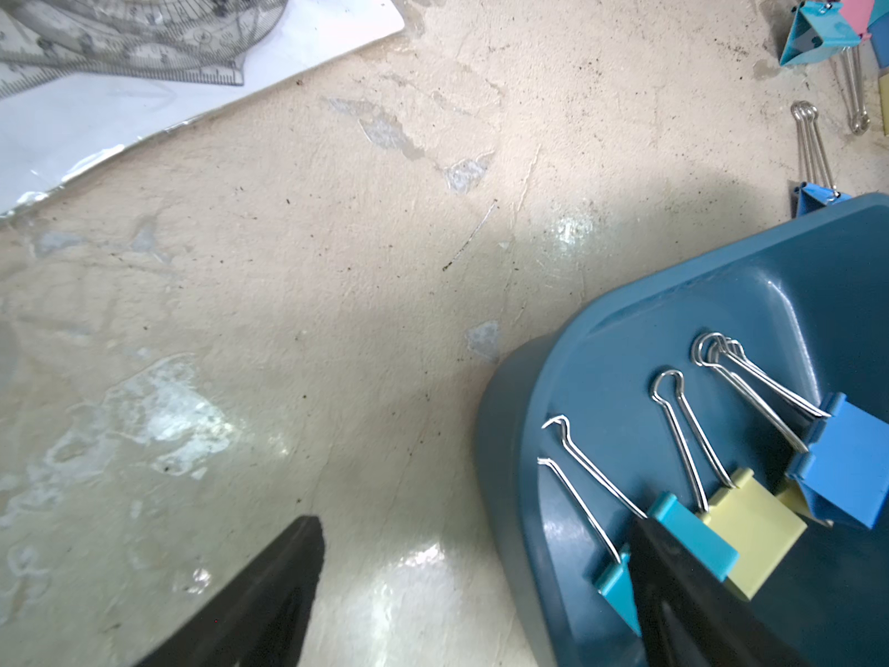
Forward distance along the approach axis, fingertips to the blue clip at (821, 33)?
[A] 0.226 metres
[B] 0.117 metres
A
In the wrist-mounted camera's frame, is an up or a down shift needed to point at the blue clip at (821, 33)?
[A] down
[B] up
B
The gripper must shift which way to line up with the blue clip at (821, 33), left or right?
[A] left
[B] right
B
